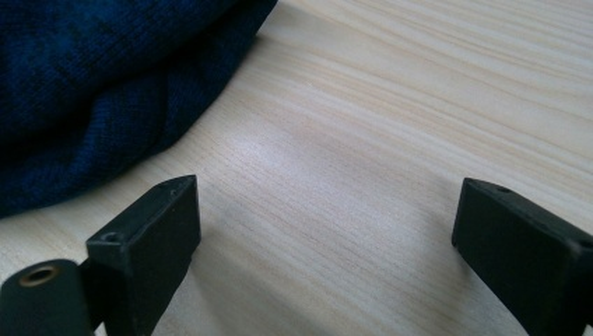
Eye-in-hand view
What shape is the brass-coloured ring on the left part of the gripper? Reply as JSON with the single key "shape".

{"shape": "round"}

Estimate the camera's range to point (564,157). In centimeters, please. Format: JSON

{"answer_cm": 11.7}

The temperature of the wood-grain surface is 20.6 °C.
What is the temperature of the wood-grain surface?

20.6 °C

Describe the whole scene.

A dark blue piece of fabric lies bunched up at the upper left of a pale surface with wood grain. Two black gripper fingers reach in from the lower left and lower right, with nothing held between them. The rest of the surface in view is bare.

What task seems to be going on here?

Probably handling a piece of fabric

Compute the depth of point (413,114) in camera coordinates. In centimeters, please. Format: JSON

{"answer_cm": 12.7}

